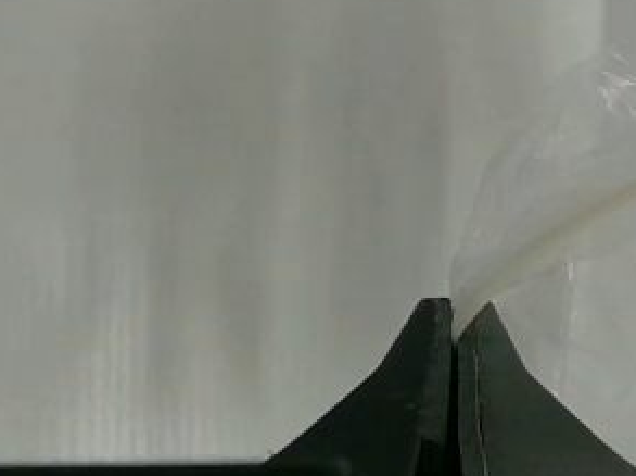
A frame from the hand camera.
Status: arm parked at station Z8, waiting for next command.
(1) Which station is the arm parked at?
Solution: Station Z8
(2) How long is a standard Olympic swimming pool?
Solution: A standard Olympic swimming pool is 50 metres long.
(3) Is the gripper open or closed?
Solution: The gripper is closed, with its tips pinching a piece of clear plastic.
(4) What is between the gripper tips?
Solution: Part of the clear plastic
(5) depth of point (272, 327)
Solution: 11.0 inches
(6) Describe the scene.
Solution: Two dark gripper fingers reach in from the bottom of the view and pinch some clear, crinkly plastic that extends to the right. Behind them is a plain, pale grey surface with soft streaks of light and shadow.
